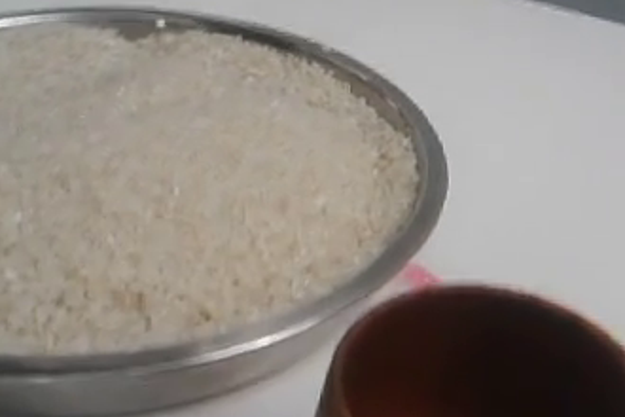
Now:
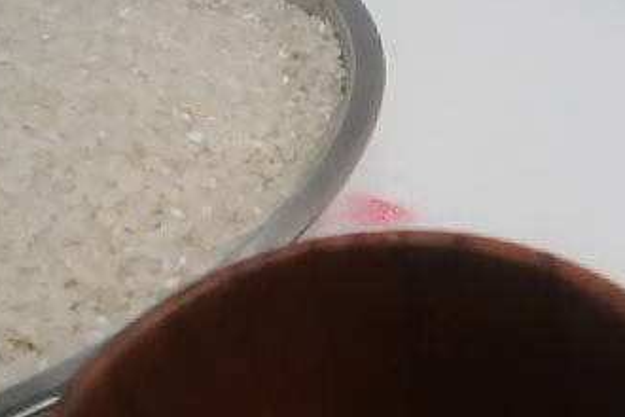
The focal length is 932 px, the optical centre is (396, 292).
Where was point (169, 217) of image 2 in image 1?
[299, 252]
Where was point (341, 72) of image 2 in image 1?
[417, 177]
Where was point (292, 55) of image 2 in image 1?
[380, 156]
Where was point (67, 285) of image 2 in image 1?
[234, 283]
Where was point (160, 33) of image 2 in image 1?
[296, 123]
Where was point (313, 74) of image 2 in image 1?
[396, 174]
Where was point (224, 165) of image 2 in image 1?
[334, 225]
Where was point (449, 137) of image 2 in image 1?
[474, 233]
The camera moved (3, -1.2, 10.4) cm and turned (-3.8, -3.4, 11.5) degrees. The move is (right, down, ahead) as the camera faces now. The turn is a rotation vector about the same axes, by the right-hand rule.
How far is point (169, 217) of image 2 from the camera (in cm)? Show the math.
Match in image 1: (299, 252)
Lens distortion: small
Corrected for the turn = (299, 252) rotated by (3.8, 3.4, -11.5) degrees = (342, 205)
Disparity in x = 342 − 169 = 173 px
Pixels from centre = 342 − 396 = -54 px
Depth = (focal length × move right − pixels from centre × move ahead) / disparity = (932 × 3 − (-54) × 10.4) / 173 = (2796 − (-561.6)) / 173 = 3357.6 / 173 = 19.4 cm
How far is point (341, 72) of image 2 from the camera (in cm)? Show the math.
Match in image 1: (417, 177)
Lens distortion: small
Corrected for the turn = (417, 177) rotated by (3.8, 3.4, -11.5) degrees = (443, 106)
Disparity in x = 443 − 341 = 102 px
Pixels from centre = 443 − 396 = 47 px
Depth = (focal length × move right − pixels from centre × move ahead) / disparity = (932 × 3 − 47 × 10.4) / 102 = (2796 − 488.8) / 102 = 2307.2 / 102 = 22.6 cm
